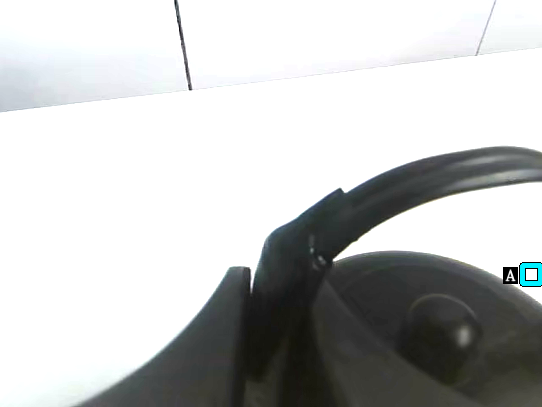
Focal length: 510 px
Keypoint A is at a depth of 33 cm.
